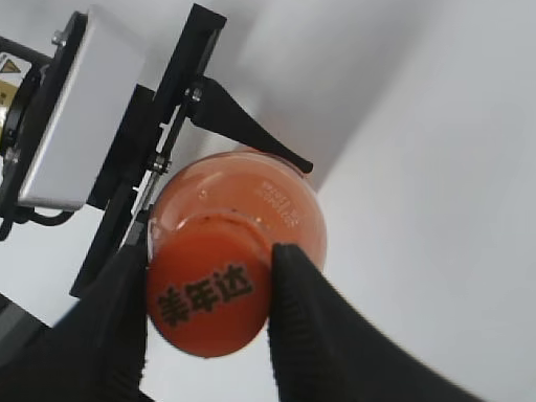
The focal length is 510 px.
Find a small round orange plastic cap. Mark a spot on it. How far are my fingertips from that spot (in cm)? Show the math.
Where the fingertips would meet: pixel (211, 285), depth ~ 12.1 cm
Small round orange plastic cap: pixel (209, 283), depth ~ 11.4 cm
Ahead = object depth - fingertip depth = 11.4 - 12.1 = -0.7 cm
Right of the fingertips ~ 0.0 cm
Down from the fingertips ~ -0.2 cm
Straight-line distance = sqrt(ahead**2 + right**2 + down**2) = sqrt((-0.7)**2 + 0.0**2 + (-0.2)**2) = 0.7 cm
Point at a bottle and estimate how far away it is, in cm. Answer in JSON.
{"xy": [226, 309], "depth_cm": 11.4}
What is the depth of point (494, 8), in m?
0.32
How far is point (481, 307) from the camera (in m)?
0.33
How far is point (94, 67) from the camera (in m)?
0.18
